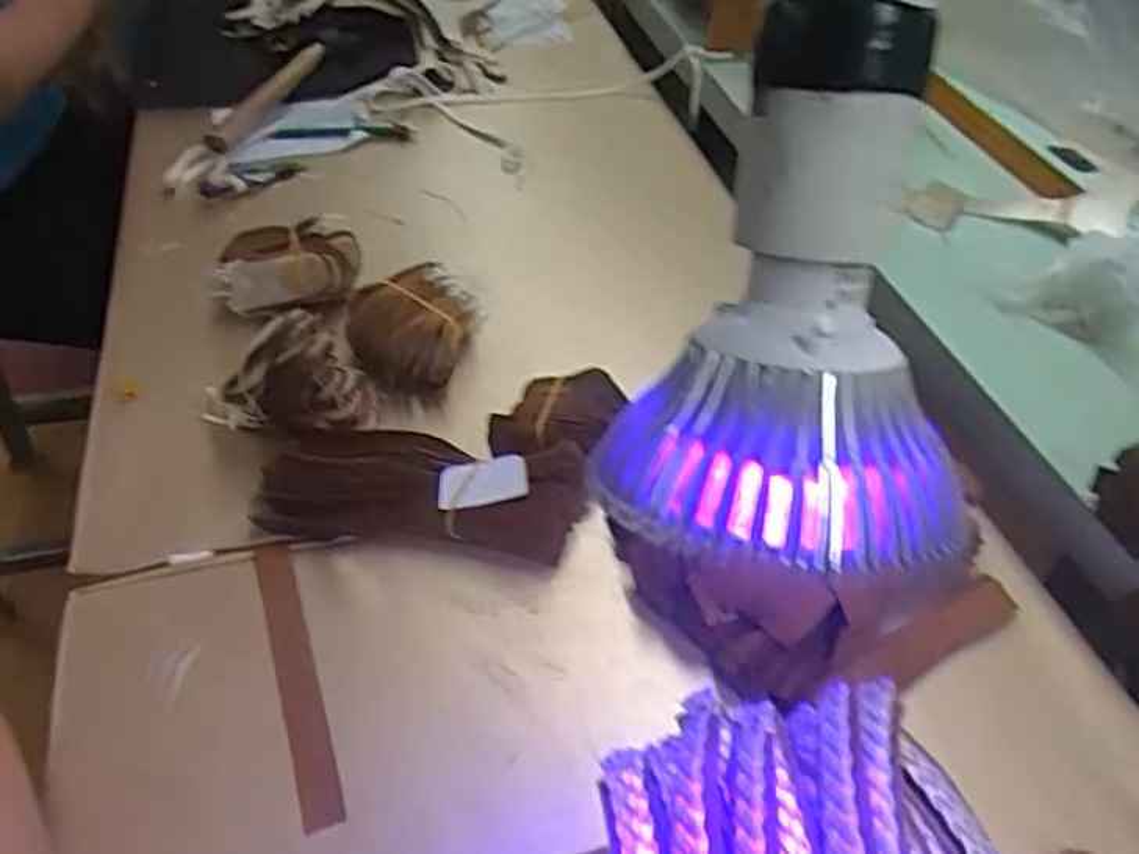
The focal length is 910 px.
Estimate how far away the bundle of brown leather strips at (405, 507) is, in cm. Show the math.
Edges: (261, 471), (588, 507)
True size ≈ 19.4 cm
Size in pixels = √((588 - 261)² + (507 - 471)²) = 329 px
Depth = focal length × true size / size in pixels = 910 × 19.4 / 329 = 53.7 cm
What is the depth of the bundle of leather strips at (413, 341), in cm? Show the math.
Edges: (428, 261), (428, 404)
True size ≈ 9.9 cm
Size in pixels = 404 - 261 = 143 px
Depth = focal length × true size / size in pixels = 910 × 9.9 / 143 = 63.0 cm
